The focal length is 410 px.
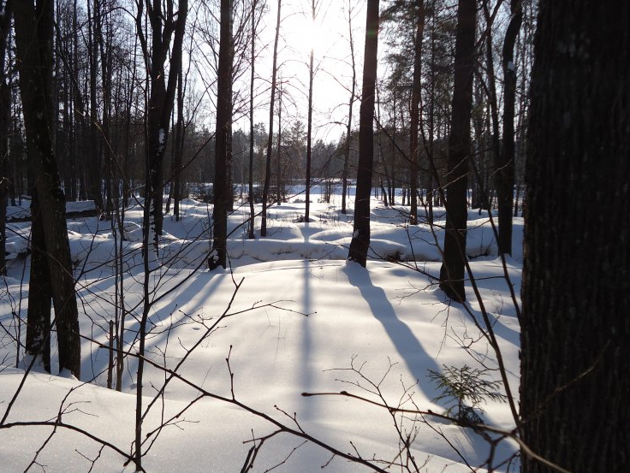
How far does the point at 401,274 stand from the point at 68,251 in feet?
17.6

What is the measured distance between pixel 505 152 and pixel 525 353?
772 cm

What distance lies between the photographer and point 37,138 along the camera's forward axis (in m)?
2.97

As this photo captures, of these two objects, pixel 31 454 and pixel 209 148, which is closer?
pixel 31 454

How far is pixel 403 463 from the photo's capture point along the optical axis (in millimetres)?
1788

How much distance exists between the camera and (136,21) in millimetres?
4411

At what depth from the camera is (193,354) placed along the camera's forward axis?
3889 millimetres

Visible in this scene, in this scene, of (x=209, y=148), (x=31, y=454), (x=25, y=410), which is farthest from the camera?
(x=209, y=148)

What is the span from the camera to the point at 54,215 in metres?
3.08

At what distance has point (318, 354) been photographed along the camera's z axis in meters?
3.83

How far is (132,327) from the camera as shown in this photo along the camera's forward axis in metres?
4.80

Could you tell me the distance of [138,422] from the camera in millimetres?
1486

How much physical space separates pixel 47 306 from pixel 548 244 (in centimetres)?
362

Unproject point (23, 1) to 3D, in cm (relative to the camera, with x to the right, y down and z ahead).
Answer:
(-211, -170, 293)

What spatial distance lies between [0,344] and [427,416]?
4090 millimetres

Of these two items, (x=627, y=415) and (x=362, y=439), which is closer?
(x=627, y=415)

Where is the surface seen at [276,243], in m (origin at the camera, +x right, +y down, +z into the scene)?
(-1.24, 0.23, 12.91)

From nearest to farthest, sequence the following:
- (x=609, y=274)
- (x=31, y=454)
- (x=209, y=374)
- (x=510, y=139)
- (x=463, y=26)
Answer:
(x=609, y=274), (x=31, y=454), (x=209, y=374), (x=463, y=26), (x=510, y=139)

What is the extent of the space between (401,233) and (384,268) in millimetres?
6767

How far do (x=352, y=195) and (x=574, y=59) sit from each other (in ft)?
151

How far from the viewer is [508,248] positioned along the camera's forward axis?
10.5 m

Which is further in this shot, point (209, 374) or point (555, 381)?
point (209, 374)

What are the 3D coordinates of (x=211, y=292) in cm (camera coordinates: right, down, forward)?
(-158, 86, 625)
